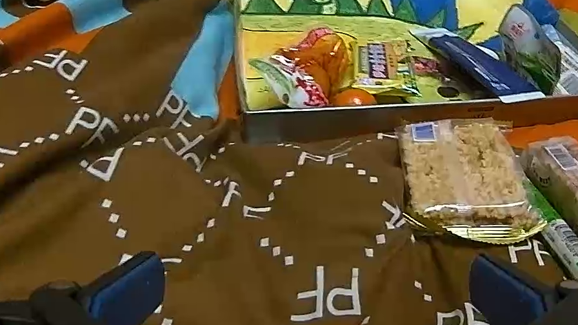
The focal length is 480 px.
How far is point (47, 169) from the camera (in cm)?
23.2
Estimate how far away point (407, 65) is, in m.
0.403
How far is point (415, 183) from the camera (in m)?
0.276
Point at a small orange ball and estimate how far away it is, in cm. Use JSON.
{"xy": [351, 96], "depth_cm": 35.7}
